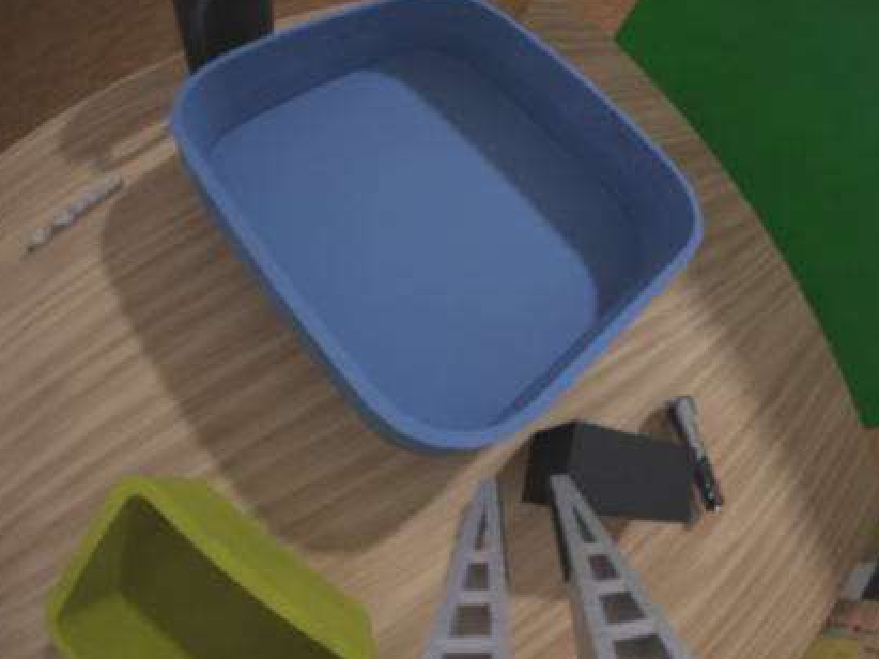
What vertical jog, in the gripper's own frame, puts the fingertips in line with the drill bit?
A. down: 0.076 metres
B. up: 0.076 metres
B

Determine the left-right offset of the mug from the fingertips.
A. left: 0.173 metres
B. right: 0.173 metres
A

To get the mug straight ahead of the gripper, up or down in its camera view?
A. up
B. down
A

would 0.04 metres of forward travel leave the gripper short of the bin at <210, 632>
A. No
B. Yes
A

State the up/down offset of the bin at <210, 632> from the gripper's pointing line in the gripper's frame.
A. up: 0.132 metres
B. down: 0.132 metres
B

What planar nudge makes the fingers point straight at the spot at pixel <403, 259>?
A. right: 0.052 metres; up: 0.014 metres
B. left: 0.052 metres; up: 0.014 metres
B

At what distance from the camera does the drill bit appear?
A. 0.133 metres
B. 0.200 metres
B

